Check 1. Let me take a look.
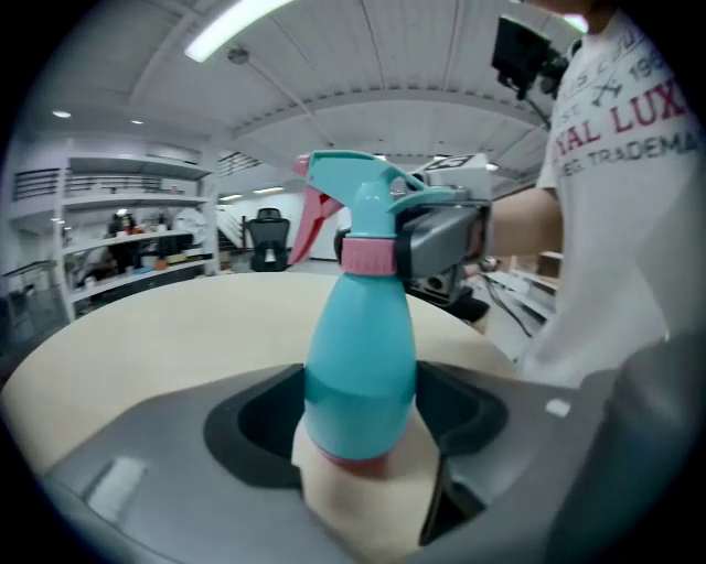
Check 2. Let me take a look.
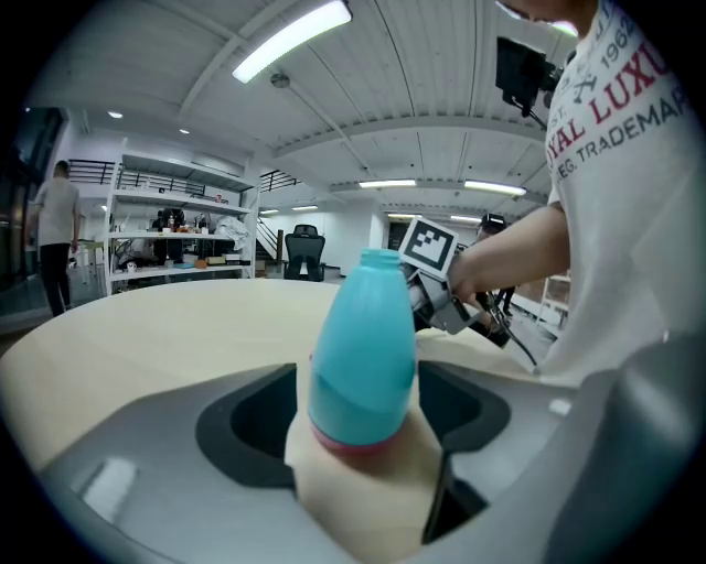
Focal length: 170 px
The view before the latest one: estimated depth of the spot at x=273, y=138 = 2.4m
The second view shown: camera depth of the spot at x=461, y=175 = 2.8m
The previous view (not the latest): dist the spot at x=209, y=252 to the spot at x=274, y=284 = 2.4m
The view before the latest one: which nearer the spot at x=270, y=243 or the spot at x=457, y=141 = the spot at x=270, y=243
